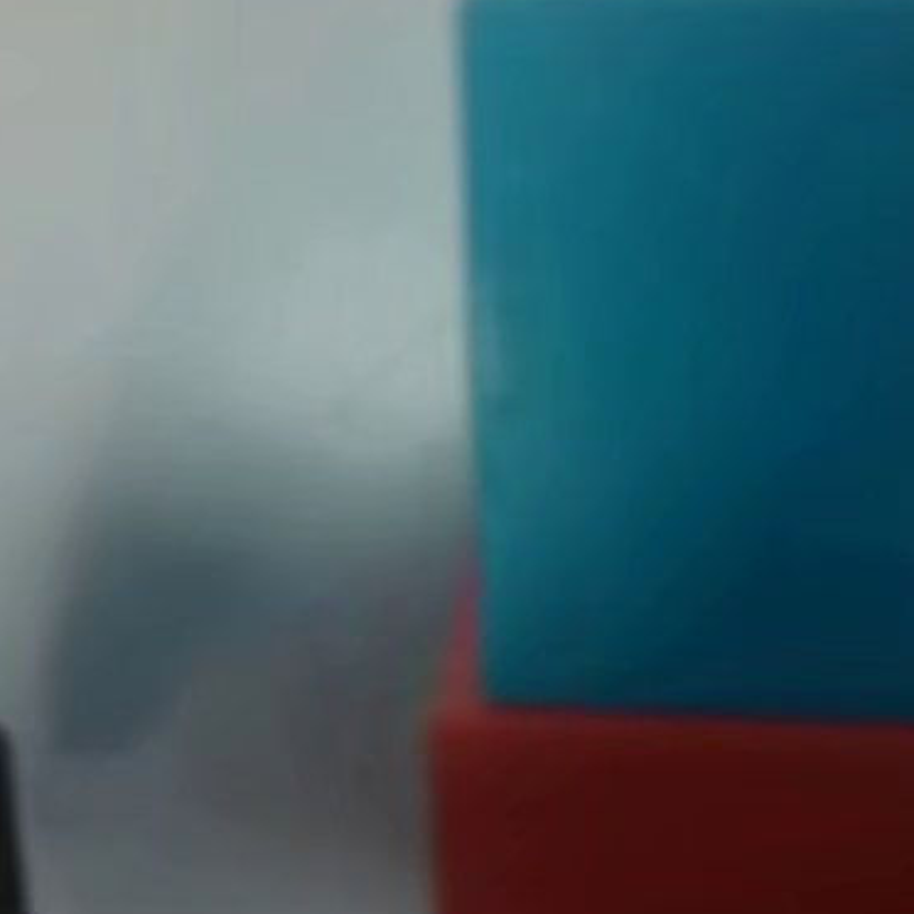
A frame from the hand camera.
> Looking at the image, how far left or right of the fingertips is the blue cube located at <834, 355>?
Roughly 1.7 cm right for the blue cube located at <834, 355>.
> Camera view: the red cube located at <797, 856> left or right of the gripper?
That's right.
